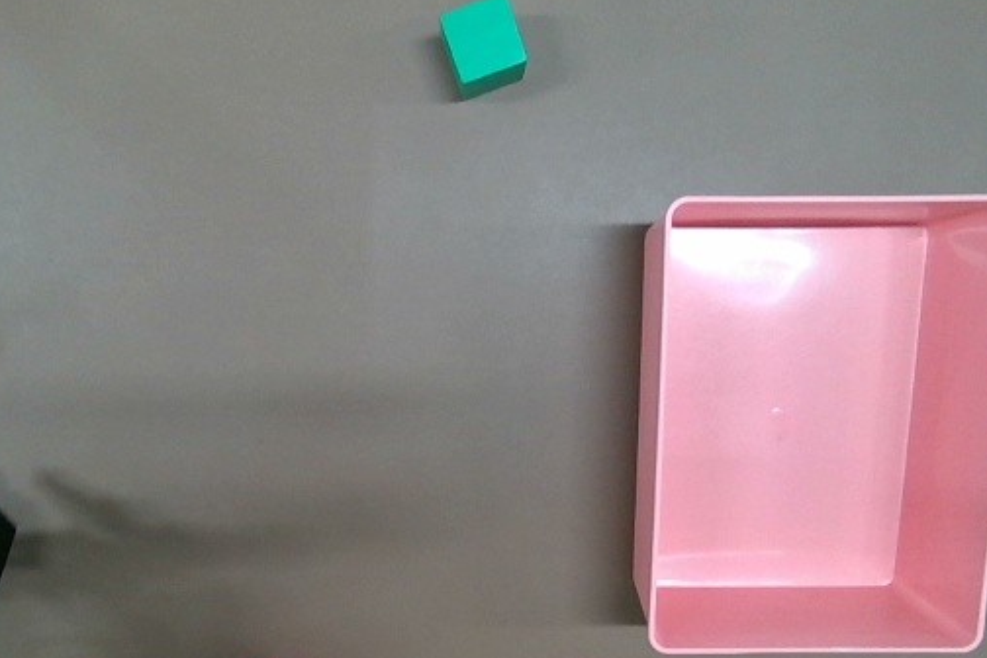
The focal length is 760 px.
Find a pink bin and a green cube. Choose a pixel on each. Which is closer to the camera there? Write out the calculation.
Pink bin: pixel (833, 337), depth ≈ 60.8 cm
Green cube: pixel (480, 30), depth ≈ 52.9 cm
Depths: 52.9 < 60.8
Closer to the camera: green cube
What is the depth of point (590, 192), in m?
0.59
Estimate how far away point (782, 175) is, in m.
0.59
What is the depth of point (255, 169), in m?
0.59
